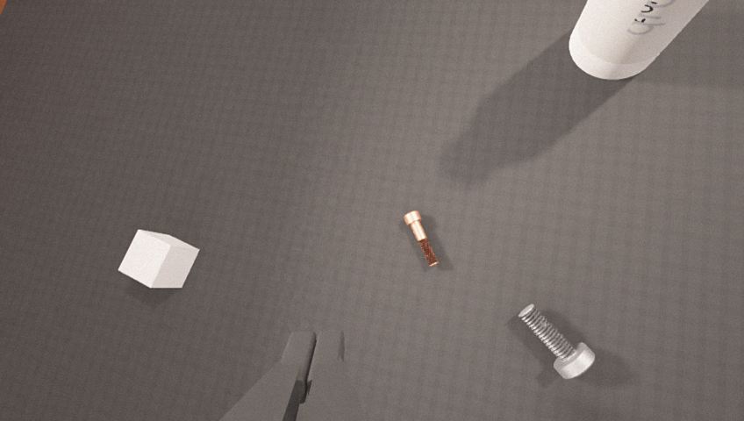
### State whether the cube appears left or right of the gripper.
left

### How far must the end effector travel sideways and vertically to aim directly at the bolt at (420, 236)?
50 millimetres to the right and 21 millimetres up to line up with the bolt at (420, 236).

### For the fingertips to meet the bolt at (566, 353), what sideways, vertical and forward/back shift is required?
The fingertips need to go 116 millimetres to the right, 26 millimetres down and 31 millimetres forward.

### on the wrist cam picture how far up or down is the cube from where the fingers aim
I'd say 5 millimetres up.

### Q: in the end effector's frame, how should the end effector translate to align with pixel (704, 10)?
Go 215 millimetres to the right and 150 millimetres up.

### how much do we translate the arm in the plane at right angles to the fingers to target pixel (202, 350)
86 millimetres to the left and 55 millimetres down, roughly.

